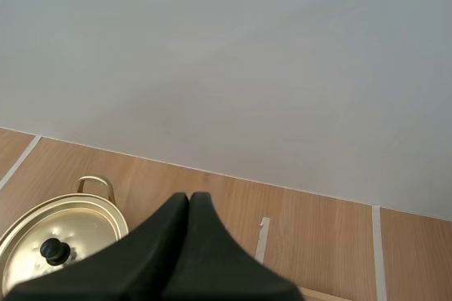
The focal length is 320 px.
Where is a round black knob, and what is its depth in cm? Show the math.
Location: (55, 251)
Edges: (45, 241), (64, 260)
Size in pixels = sqrt((64 - 45)^2 + (260 - 241)^2) = 27 px
Real size: about 3.3 cm
Distance from the camera = focal length * real size / size in pixels = 320 * 3.3 / 27 = 39.1 cm
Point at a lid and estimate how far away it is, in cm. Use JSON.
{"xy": [65, 229], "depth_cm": 40.7}
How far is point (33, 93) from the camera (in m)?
0.500
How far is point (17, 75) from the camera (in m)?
0.474
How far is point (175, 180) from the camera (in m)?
0.536
